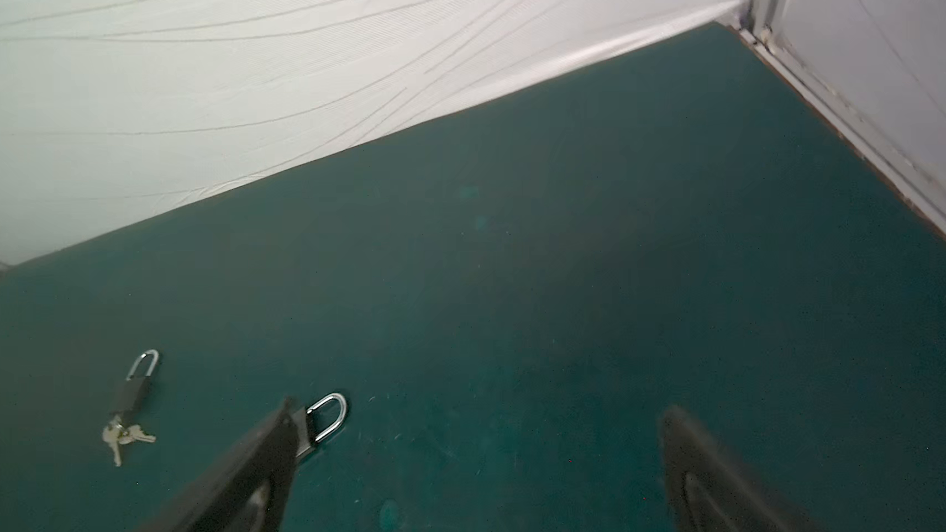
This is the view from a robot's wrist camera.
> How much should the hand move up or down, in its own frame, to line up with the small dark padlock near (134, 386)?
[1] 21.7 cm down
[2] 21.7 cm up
1
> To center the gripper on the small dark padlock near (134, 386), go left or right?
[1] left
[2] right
1
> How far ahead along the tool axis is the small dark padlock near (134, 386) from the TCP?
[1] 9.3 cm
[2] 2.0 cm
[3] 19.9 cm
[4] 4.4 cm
3
